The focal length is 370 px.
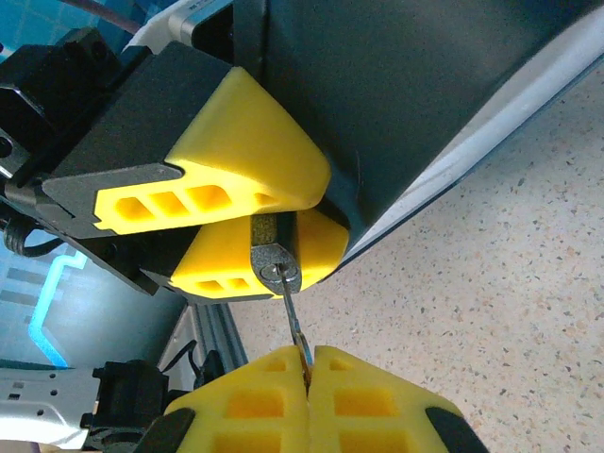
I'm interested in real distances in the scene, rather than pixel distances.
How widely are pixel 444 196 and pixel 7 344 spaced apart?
2.469 feet

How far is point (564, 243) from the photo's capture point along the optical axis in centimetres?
19.7

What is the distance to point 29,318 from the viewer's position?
63.5 cm

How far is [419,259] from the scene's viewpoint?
277mm

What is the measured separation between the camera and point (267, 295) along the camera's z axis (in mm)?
138

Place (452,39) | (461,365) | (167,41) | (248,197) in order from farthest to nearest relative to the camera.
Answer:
(461,365) > (167,41) > (248,197) > (452,39)

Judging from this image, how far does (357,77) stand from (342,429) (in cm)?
6.6

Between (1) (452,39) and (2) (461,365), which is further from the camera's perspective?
(2) (461,365)

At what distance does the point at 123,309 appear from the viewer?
27.39 inches

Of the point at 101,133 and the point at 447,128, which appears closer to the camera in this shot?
the point at 447,128

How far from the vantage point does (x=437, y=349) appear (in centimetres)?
24.0

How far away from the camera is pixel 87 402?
14.00 inches

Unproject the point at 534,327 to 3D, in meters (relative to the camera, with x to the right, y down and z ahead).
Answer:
(0.124, 0.052, 0.196)

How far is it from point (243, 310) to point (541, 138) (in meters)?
0.397

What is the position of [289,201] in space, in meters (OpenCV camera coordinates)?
(-0.004, -0.007, 0.094)

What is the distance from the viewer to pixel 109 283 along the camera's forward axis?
26.25 inches

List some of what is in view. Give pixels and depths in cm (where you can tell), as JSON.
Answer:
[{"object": "padlock", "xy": [274, 253], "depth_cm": 10.0}, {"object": "key", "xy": [292, 316]}, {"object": "tin", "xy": [406, 85], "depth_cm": 6.8}]

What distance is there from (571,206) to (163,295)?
2.233 feet
